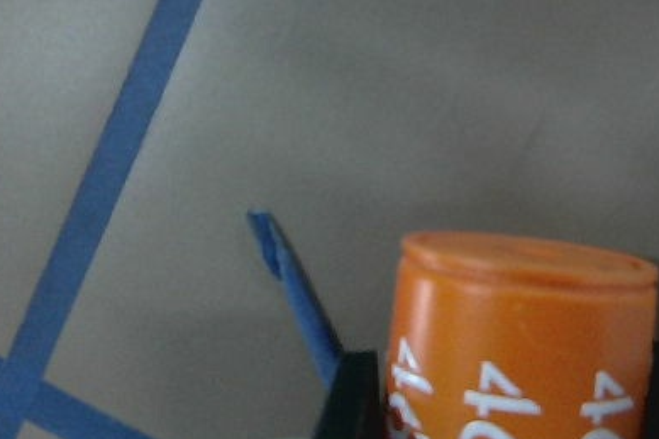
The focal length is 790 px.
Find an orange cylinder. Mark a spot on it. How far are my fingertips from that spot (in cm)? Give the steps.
Where the fingertips would meet: at (502, 391), depth: about 16.0 cm
Orange cylinder: at (522, 343), depth: about 12.6 cm
Ahead = object depth - fingertip depth = 12.6 - 16.0 = -3.4 cm
Right of the fingertips: about 0.1 cm
Down from the fingertips: about -2.0 cm
Distance = sqrt(ahead^2 + right^2 + down^2) = sqrt((-3.4)^2 + 0.1^2 + (-2.0)^2) = 3.9 cm
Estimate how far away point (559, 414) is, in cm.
12.5
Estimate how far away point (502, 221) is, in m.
0.168
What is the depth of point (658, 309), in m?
0.162
